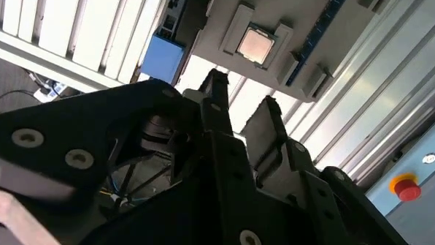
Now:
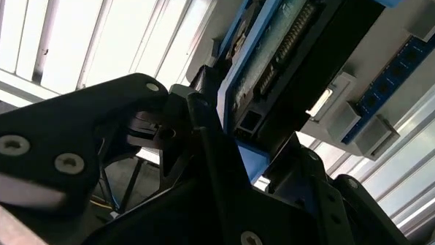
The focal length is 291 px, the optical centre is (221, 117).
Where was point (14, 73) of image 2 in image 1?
[16, 36]
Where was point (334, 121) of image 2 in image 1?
[281, 70]
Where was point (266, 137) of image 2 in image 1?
[179, 32]
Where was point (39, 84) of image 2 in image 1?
[37, 45]
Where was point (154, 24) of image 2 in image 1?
out of view
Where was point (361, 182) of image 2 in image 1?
[314, 129]
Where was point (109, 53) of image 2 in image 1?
[93, 17]
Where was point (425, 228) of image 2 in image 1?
[376, 172]
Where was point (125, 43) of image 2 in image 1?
[106, 8]
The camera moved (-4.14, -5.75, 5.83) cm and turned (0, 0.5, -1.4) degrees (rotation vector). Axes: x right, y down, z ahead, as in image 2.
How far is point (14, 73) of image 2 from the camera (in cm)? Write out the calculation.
Match in image 1: (16, 36)
Lens distortion: small
Without the rotation = (16, 36) rotated by (0, -0.5, 1.4) degrees = (14, 30)
Disparity in y = 30 − 73 = -43 px
Pixels from centre = 30 − 117 = -87 px
Depth = (focal length × move down − pixels from centre × move ahead) ÷ disparity = (291 × (-5.75) − (-87) × 5.83) ÷ (-43) = (-1673.25 − (-507.21)) ÷ (-43) = -1166.04 ÷ (-43) = 27.1 cm
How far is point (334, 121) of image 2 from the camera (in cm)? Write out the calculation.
Match in image 1: (281, 70)
Lens distortion: small
Without the rotation = (281, 70) rotated by (0, -0.5, 1.4) degrees = (279, 72)
Disparity in x = 279 − 334 = -55 px
Pixels from centre = 279 − 221 = 58 px
Depth = (focal length × move right − pixels from centre × move ahead) ÷ disparity = (291 × (-4.14) − 58 × 5.83) ÷ (-55) = (-1204.74 − 338.14) ÷ (-55) = -1542.88 ÷ (-55) = 28.1 cm
